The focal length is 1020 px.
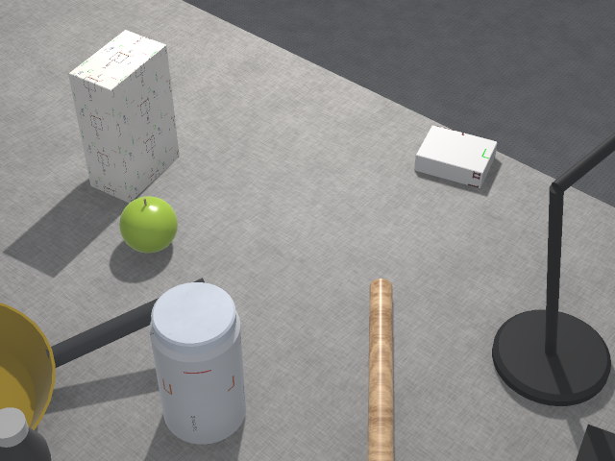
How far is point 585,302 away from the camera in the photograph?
1.12m

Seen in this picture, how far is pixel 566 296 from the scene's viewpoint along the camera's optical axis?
1.13 m

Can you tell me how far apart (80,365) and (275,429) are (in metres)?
0.22

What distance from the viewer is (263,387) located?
3.418 feet

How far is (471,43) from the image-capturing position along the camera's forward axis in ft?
10.24

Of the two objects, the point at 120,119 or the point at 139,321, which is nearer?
the point at 139,321

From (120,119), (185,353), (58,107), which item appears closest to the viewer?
(185,353)

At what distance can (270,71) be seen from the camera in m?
1.43

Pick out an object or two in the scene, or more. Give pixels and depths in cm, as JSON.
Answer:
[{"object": "box", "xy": [455, 156], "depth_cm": 125.9}]

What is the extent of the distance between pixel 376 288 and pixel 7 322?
391mm

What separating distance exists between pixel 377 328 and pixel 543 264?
0.752 feet

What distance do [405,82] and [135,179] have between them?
1860mm

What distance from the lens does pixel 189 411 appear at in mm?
950

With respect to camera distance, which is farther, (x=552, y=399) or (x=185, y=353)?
(x=552, y=399)

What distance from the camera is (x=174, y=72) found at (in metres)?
1.43

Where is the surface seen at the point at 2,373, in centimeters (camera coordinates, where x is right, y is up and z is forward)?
(-31.4, -14.7, 105.0)

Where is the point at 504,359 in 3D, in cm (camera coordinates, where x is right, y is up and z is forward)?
(20.1, -13.2, 104.5)

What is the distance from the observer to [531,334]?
42.05 inches
